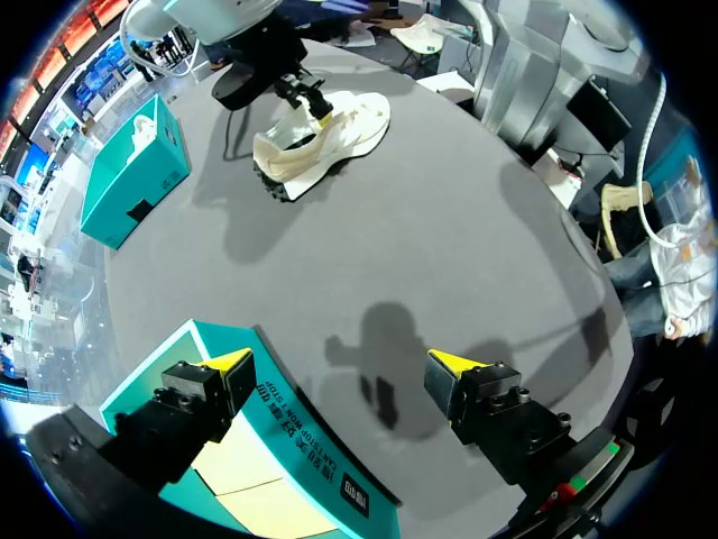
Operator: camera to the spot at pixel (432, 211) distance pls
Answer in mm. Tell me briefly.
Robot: Estimated at 354mm.
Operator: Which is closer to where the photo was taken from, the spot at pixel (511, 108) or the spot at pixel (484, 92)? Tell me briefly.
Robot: The spot at pixel (511, 108), by the look of it.
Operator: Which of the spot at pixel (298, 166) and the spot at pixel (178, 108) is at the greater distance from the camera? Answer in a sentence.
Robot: My answer is the spot at pixel (178, 108).
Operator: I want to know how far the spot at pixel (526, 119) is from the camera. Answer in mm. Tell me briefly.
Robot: 516mm.
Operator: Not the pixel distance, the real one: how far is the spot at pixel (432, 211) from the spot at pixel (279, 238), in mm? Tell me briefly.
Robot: About 244mm apart.
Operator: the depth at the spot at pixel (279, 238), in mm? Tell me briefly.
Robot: 359mm from the camera.
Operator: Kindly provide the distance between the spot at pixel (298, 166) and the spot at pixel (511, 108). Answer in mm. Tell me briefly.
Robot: Around 728mm.
